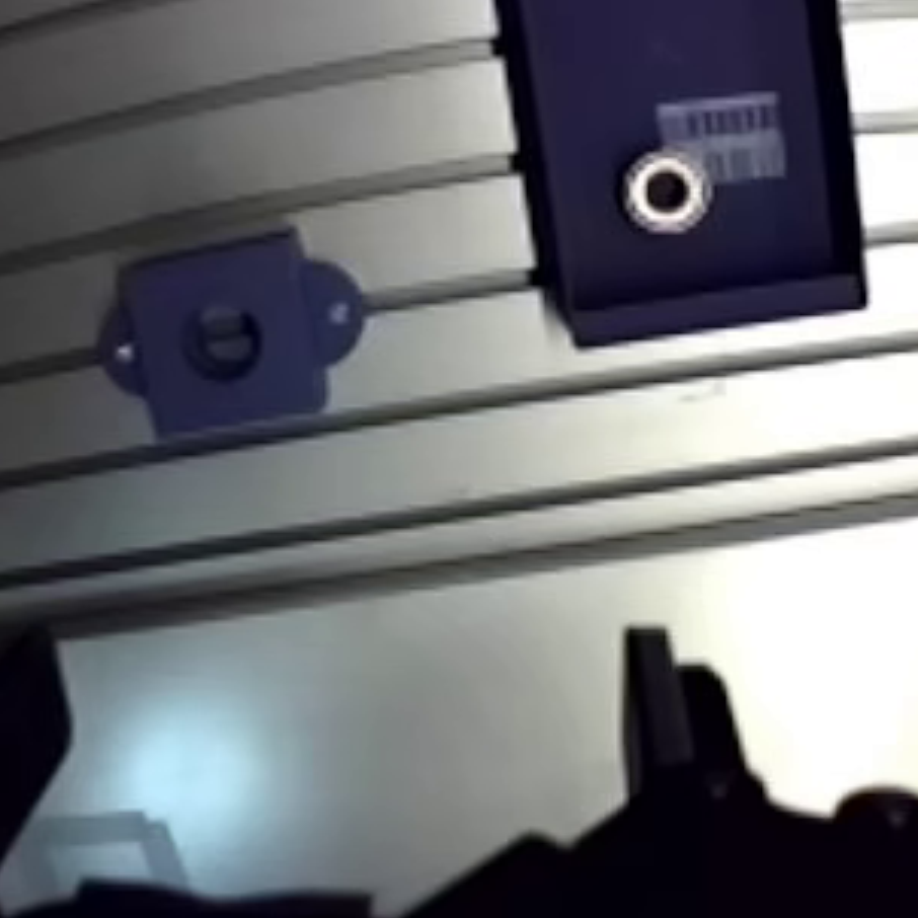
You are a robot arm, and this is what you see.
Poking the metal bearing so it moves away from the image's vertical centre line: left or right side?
left

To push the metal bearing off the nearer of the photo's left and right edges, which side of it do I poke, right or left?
left

